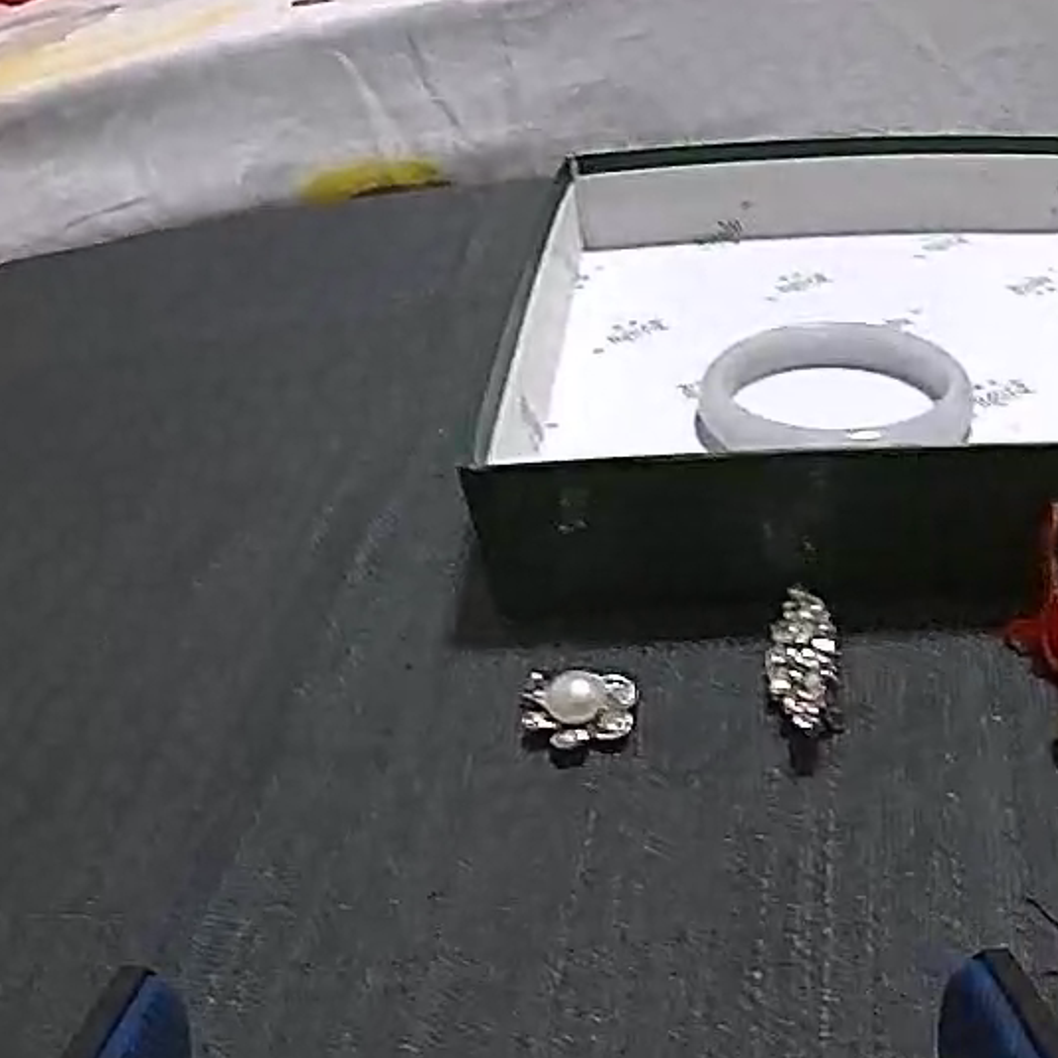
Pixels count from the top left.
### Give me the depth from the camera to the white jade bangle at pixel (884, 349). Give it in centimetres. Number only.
30.3

